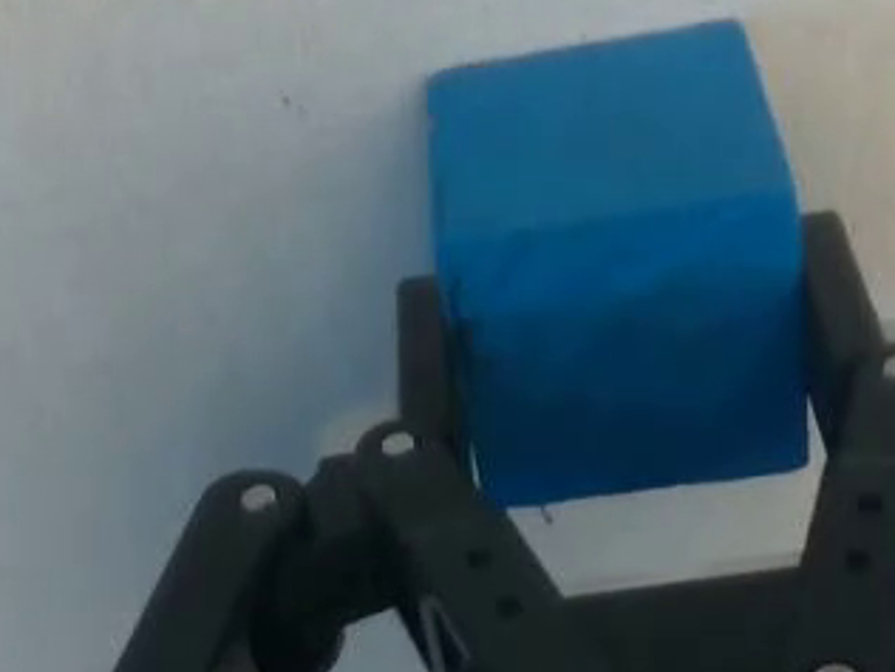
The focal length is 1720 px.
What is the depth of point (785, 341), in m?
0.232
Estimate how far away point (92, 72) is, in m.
0.273
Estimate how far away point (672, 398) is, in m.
0.241
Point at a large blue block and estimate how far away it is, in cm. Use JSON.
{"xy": [618, 250], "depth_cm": 22.9}
